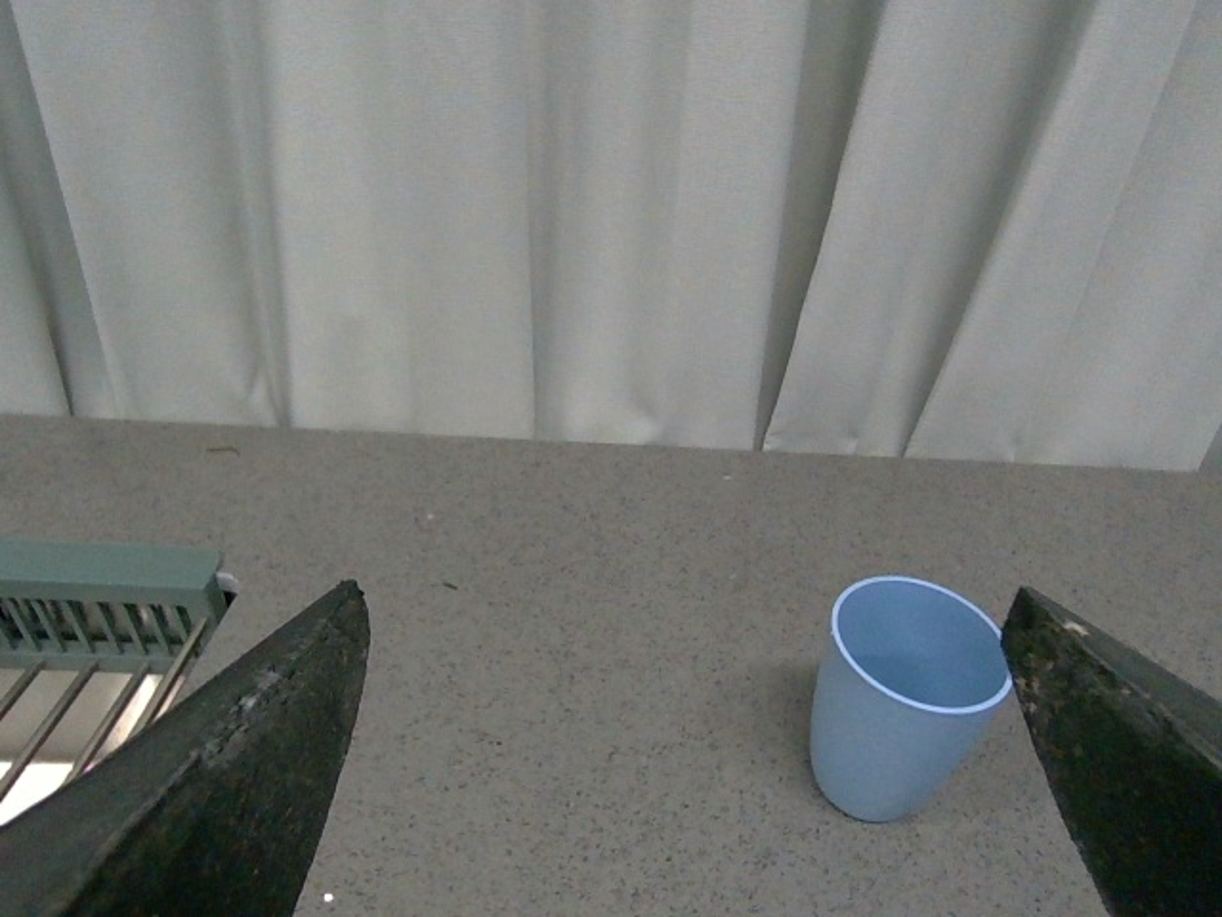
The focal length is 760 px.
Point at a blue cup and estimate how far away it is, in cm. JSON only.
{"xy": [904, 719], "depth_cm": 32.0}
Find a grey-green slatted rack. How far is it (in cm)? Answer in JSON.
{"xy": [107, 602], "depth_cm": 47.1}
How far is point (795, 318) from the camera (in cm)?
60.5
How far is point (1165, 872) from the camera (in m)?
0.07
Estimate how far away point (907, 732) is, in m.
0.32
